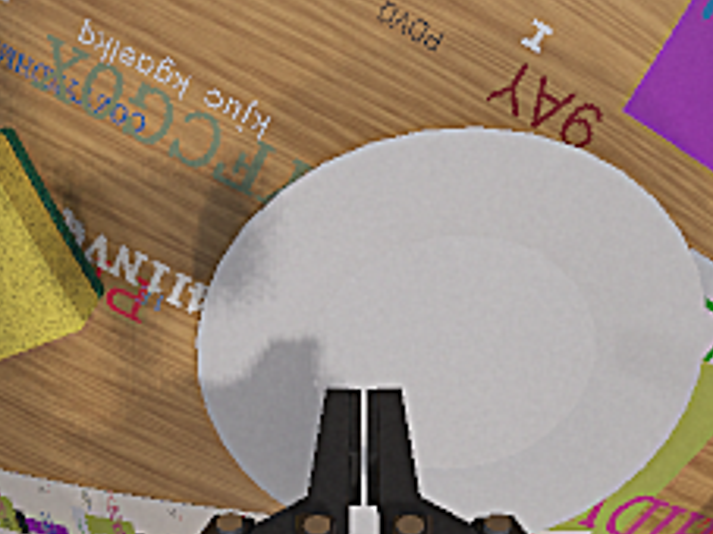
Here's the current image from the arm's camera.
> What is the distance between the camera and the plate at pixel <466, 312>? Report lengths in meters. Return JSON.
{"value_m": 0.247}
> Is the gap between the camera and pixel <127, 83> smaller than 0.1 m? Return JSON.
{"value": false}
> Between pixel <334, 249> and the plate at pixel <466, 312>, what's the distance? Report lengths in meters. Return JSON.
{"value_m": 0.053}
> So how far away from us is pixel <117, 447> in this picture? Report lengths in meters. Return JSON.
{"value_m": 0.289}
